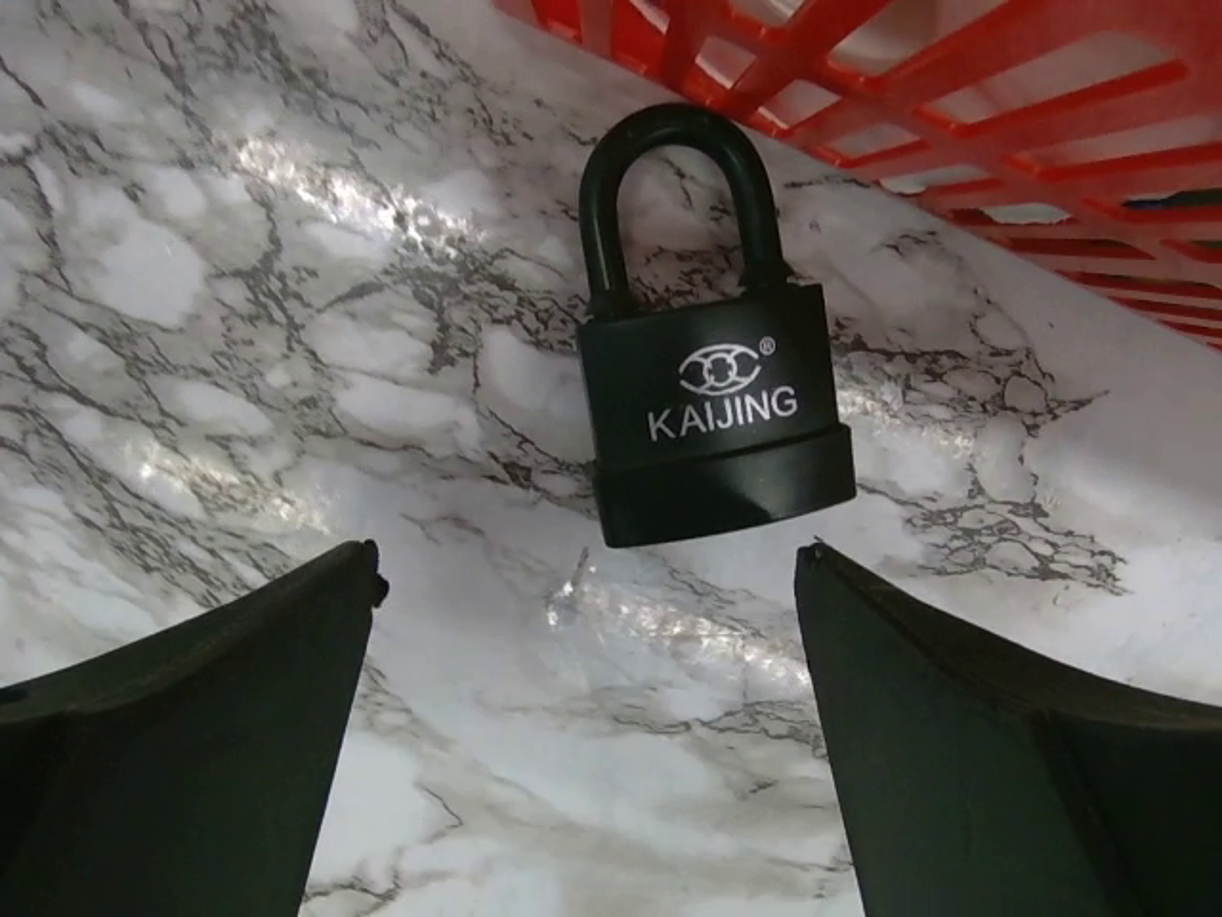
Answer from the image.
The black padlock: how wide?
=> 51 mm
Figure out the length of the black padlock.
=> 89 mm
Estimate how far the black padlock at (718,430) lies from the shackle at (663,125) in the physical scene.
=> 65 mm
